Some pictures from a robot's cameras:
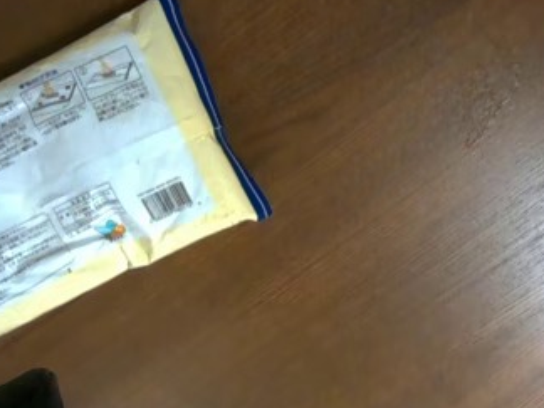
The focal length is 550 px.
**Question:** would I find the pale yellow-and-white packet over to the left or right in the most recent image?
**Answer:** Left.

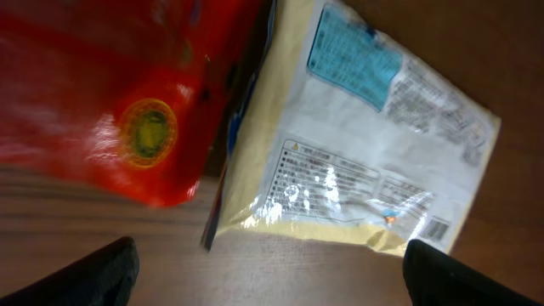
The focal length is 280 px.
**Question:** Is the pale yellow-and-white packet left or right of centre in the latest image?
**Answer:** Right.

